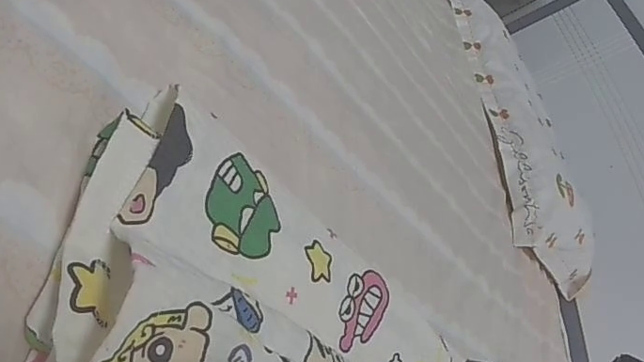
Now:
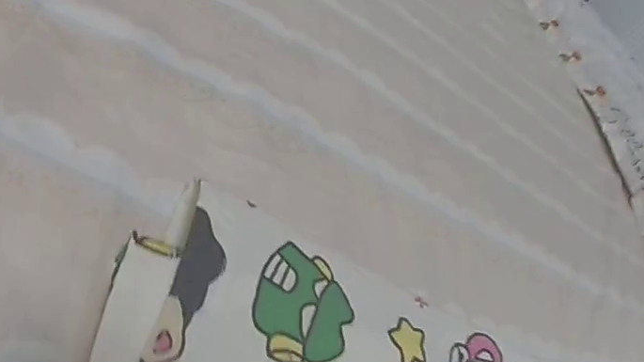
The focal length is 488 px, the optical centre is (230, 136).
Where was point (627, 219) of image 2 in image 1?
[505, 228]
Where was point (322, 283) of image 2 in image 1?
[260, 194]
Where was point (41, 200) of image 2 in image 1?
[43, 70]
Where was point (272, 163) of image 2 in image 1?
[227, 90]
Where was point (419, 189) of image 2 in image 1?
[339, 146]
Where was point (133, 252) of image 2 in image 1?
[124, 126]
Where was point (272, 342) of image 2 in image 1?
[216, 230]
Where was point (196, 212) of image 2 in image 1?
[174, 108]
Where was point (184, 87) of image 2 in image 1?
[166, 8]
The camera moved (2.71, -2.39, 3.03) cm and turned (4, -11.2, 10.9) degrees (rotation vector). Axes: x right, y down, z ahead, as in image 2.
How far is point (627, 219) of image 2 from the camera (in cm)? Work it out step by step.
Match in image 1: (505, 228)
Lens distortion: too large to triangulate
Estimated depth ~ 54.6 cm
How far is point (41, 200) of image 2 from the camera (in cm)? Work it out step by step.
Match in image 1: (43, 70)
Lens distortion: too large to triangulate
Estimated depth ~ 16.2 cm
